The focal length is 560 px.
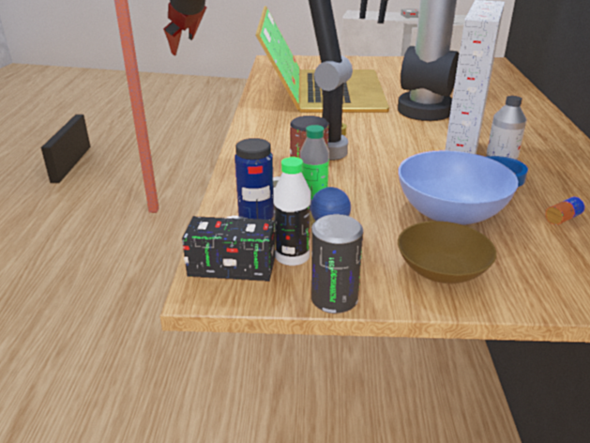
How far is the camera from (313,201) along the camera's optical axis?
0.915 meters

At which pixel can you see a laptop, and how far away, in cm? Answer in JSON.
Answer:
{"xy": [302, 81], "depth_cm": 158.9}

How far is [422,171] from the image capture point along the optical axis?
102.8 centimetres

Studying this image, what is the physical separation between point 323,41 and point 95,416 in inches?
52.19

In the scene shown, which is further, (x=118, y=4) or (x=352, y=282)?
(x=118, y=4)

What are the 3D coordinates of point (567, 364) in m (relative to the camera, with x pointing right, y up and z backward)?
(0.659, -0.345, -1.341)

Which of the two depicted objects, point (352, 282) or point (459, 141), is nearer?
point (352, 282)

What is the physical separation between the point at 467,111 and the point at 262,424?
113.1 centimetres

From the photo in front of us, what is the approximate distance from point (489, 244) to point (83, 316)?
1.711 meters

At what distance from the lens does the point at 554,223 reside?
94.3 cm

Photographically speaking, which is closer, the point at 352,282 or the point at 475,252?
the point at 352,282

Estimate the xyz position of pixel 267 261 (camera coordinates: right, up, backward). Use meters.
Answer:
(-0.039, -0.057, -0.794)

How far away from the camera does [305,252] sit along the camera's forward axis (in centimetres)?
84.8

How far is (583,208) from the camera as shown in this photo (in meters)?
0.954

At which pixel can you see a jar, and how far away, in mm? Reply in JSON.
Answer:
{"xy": [254, 178], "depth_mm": 896}

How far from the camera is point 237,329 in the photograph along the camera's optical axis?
2.494 feet

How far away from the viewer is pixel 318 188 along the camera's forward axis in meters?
0.980

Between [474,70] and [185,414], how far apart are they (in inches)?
51.48

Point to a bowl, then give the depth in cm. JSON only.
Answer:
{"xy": [456, 185], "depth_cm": 103.0}

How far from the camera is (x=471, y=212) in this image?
878mm

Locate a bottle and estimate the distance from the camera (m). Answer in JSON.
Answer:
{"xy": [315, 160], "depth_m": 0.951}
